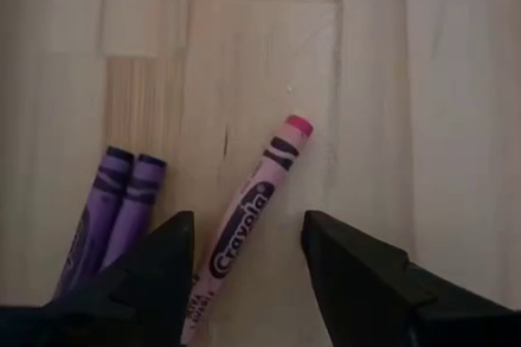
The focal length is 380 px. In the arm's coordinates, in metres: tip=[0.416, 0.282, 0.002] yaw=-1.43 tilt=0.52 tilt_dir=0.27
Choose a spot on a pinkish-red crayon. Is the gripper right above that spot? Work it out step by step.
Pinkish-red crayon: at (250, 213)
Spot straight below the gripper: (258, 230)
Offset right in the picture ~ -0.002 m
Offset up in the picture ~ 0.004 m
Picture right, in the arm's axes = (cos(yaw), sin(yaw)) = (cos(-1.43), sin(-1.43)) = (0.140, -0.990)
Picture up, in the arm's axes = (-sin(yaw), cos(yaw)) = (0.990, 0.140)
Move = offset right * picture right + offset up * picture up = -0.002 * (0.140, -0.990) + 0.004 * (0.990, 0.140) = (0.004, 0.003) m
Goal = tip + move = (0.416, 0.282) + (0.004, 0.003) = (0.420, 0.285) m
Distance to move = sqrt(0.004**2 + 0.003**2) = 0.005 m
Lined up (within 0.02 m)? 0.005 < 0.02, so yes
